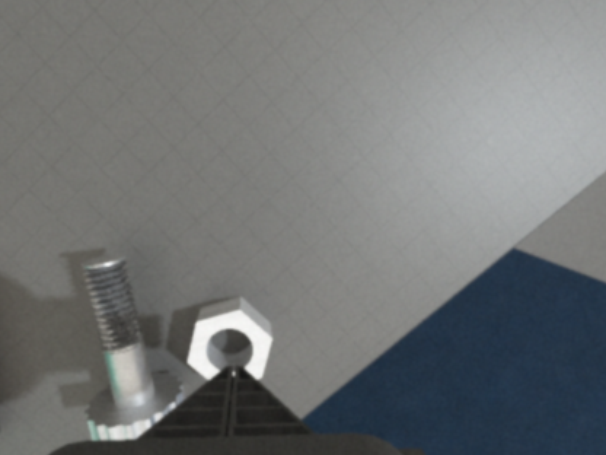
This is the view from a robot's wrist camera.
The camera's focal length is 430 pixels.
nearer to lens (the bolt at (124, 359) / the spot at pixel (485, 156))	bolt at (124, 359)
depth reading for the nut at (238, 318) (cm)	21
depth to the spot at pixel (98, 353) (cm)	22
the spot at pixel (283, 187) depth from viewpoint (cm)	22
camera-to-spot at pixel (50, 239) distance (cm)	21
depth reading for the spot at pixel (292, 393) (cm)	24
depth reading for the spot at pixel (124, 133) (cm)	20
